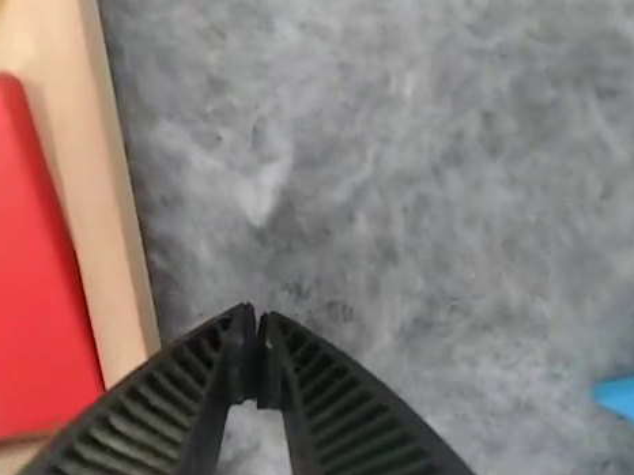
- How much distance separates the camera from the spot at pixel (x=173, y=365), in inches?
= 4.1
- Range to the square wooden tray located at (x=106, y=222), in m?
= 0.116
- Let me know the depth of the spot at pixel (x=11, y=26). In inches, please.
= 4.6
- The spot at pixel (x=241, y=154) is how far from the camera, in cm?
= 12.0
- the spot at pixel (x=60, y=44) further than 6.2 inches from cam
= No
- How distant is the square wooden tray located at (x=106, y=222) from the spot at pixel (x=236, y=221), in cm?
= 2.5
